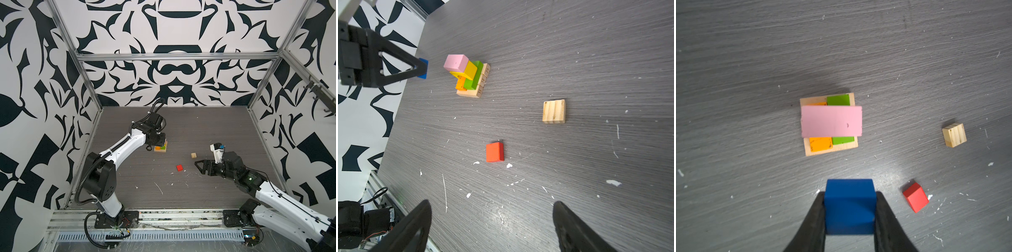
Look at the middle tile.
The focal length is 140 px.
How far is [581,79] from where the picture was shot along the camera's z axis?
217mm

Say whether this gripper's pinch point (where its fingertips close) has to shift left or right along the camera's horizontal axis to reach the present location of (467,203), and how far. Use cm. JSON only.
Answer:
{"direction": "left", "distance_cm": 6.8}

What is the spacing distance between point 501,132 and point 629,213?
0.625ft

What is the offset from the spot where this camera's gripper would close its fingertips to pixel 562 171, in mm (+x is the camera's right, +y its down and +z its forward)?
(86, 7, 106)

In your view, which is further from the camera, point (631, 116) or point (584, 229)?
point (631, 116)

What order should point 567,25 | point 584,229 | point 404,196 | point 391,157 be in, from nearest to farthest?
point 584,229 → point 567,25 → point 404,196 → point 391,157

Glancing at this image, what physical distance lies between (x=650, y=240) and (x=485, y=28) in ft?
1.487

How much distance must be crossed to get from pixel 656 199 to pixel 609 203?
0.037 m

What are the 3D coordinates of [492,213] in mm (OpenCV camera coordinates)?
(-24, 141, 240)

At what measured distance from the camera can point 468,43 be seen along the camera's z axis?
0.404 meters

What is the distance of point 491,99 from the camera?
30.4 centimetres

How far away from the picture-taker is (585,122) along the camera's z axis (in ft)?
0.656

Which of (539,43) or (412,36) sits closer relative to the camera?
(539,43)

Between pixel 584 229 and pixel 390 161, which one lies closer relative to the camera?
pixel 584 229

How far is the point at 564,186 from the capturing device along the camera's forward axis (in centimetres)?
19.5

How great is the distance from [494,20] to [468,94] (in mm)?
197

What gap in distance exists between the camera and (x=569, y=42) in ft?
0.786

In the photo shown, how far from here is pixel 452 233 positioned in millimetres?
275

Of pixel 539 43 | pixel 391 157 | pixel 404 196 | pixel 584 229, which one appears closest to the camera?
pixel 584 229

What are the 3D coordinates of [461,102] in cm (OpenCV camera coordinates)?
(-11.9, -5.7, 35.9)

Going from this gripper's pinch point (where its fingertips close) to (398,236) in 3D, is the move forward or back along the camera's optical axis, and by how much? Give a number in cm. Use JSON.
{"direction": "back", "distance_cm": 3.4}

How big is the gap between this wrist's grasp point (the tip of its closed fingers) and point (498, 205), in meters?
0.163

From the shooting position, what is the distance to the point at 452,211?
0.947 ft

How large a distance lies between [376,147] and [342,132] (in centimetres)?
12.7

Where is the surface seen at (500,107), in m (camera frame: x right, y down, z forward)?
(-0.014, -0.035, 0.286)

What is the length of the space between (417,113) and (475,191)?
1.258ft

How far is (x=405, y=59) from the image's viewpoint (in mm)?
196
